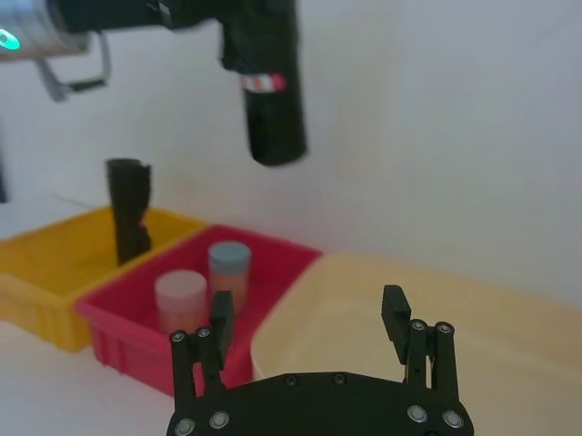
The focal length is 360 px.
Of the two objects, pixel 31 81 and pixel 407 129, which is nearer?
pixel 407 129

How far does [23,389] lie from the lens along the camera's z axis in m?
0.325

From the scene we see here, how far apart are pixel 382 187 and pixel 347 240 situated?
0.093 metres

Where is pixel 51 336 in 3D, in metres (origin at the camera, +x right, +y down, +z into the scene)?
(-0.262, 0.129, 0.384)

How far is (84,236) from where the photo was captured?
546 millimetres

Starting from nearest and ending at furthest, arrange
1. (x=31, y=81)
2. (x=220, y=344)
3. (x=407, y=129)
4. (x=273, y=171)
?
(x=220, y=344) → (x=407, y=129) → (x=273, y=171) → (x=31, y=81)

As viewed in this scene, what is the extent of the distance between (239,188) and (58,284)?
28.6cm

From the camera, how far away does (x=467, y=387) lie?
343mm

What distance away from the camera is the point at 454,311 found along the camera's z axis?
421mm

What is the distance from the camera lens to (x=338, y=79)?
447 mm

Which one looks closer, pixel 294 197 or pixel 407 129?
pixel 407 129

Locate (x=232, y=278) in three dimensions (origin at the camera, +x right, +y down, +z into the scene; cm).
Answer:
(-7.5, 7.5, 44.2)

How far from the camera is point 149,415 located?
31.4 centimetres

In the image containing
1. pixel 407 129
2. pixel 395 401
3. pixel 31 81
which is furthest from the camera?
pixel 31 81

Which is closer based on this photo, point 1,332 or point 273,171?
point 1,332

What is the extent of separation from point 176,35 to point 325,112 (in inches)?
9.69

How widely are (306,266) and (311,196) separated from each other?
0.338ft

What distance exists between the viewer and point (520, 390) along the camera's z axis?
1.129ft

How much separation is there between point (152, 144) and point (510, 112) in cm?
52.3

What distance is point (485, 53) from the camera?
14.56 inches

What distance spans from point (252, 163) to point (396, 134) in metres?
0.217

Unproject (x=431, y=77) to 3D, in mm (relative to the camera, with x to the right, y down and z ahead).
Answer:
(157, -159, 401)

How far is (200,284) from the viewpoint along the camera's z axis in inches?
15.78
